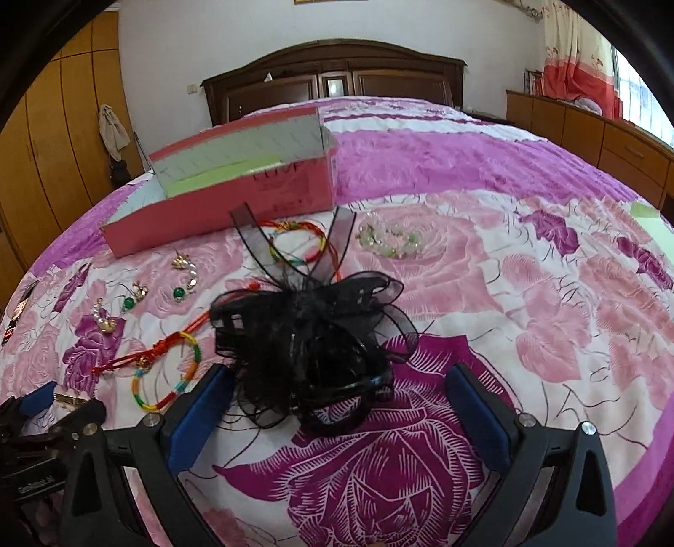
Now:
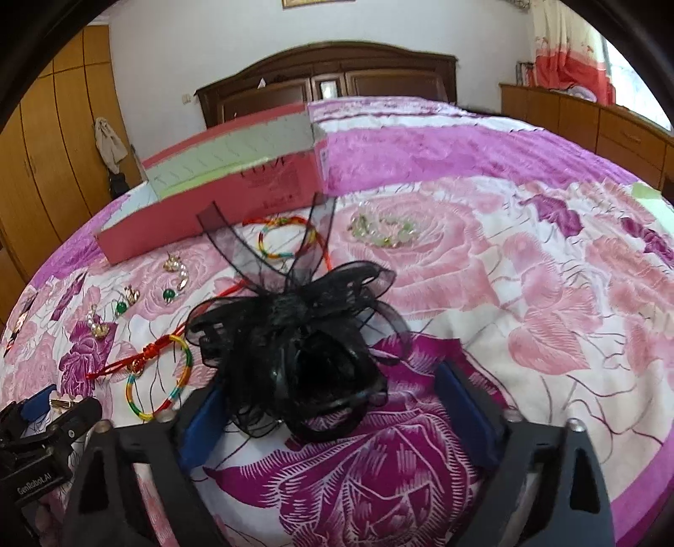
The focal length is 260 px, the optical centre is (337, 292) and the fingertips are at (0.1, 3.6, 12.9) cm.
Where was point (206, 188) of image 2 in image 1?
[217, 188]
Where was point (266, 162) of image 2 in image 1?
[278, 167]
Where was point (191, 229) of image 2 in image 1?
[199, 228]
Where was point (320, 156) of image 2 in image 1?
[331, 163]
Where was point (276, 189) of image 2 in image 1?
[287, 193]
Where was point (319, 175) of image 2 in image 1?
[329, 181]
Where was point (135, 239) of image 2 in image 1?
[141, 234]
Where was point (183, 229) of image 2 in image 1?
[191, 226]
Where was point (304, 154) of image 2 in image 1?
[316, 161]
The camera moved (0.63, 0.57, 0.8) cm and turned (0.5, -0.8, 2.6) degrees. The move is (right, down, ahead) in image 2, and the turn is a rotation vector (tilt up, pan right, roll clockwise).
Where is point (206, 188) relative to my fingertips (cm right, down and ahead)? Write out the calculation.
Match in image 1: (217, 188)
Lens distortion: too large to triangulate
Estimated depth: about 18.3 cm
Right of the camera: about -10.9 cm
Down from the camera: about -8.6 cm
Offset = (right, down, depth) - fingertips = (-10.9, -8.6, 18.3) - (0.1, 3.6, 12.9) = (-11.0, -12.2, 5.4) cm
Between the fingers? no
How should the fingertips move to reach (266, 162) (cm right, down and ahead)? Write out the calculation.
Match in image 1: (278, 167)
Lens distortion: too large to triangulate
Estimated depth: about 17.9 cm
Right of the camera: about -5.6 cm
Down from the camera: about -10.1 cm
Offset = (right, down, depth) - fingertips = (-5.6, -10.1, 17.9) - (0.1, 3.6, 12.9) = (-5.7, -13.7, 5.0) cm
Between the fingers? no
